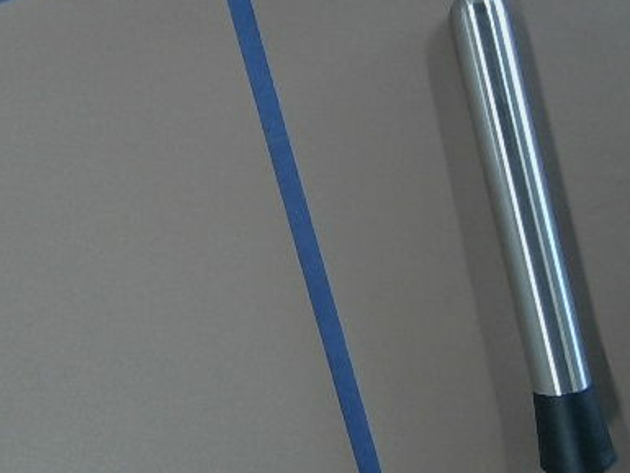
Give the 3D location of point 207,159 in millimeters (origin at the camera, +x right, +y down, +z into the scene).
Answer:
(-47, -34, 333)

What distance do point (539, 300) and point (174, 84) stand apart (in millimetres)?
183

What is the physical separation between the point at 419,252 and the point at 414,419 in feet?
0.248

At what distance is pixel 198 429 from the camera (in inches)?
13.55

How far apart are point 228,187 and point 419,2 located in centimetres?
11.7

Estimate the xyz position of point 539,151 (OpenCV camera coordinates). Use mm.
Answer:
(96, -36, 324)

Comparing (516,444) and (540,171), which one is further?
(516,444)

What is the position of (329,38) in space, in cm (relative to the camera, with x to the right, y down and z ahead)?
(0.6, -8.7, 32.9)

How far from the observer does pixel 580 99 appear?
0.335 meters

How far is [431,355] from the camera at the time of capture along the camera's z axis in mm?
344

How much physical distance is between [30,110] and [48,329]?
0.096 metres

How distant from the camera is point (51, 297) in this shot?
33.6 centimetres

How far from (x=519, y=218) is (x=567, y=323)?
0.049 m

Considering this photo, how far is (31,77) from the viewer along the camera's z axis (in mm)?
327

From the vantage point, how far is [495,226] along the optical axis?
0.340m

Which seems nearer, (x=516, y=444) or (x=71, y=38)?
(x=71, y=38)

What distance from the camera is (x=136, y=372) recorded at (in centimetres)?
34.1

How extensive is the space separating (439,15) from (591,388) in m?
0.175

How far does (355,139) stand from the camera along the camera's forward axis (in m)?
0.334

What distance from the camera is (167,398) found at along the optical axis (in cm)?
34.2
